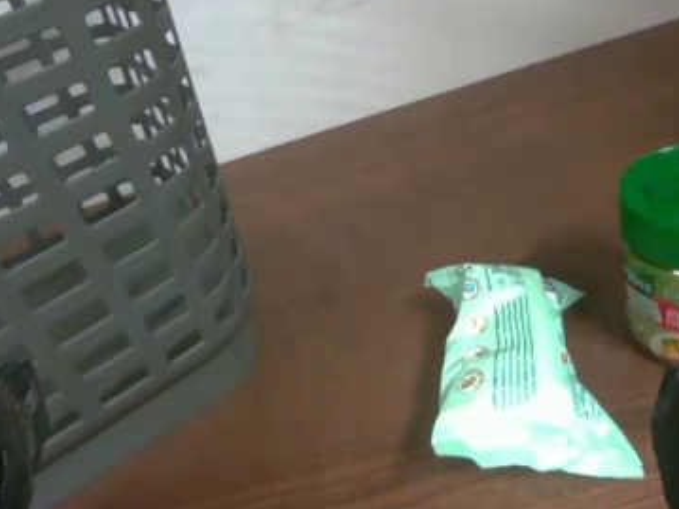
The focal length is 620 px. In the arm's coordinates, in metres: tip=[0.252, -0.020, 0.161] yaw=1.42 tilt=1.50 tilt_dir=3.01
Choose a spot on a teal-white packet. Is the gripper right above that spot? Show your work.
Teal-white packet: at (521, 417)
Going straight down, the gripper lands: below the image
Gap right in the image ≈ 0.029 m
Gap up in the image ≈ 0.100 m
Image right, in the arm's axes = (cos(yaw), sin(yaw)) = (cos(1.42), sin(1.42)) = (0.150, 0.989)
Image up, in the arm's axes = (-sin(yaw), cos(yaw)) = (-0.989, 0.150)
Move = gap right * image right + gap up * image up = 0.029 * (0.150, 0.989) + 0.100 * (-0.989, 0.150) = (-0.095, 0.044) m
Goal = tip + move = (0.252, -0.020) + (-0.095, 0.044) = (0.157, 0.024) m
Distance to move = sqrt((-0.095)^2 + 0.044^2) = 0.105 m
Lined up (within 0.02 m)? 0.105 >= 0.02, so no
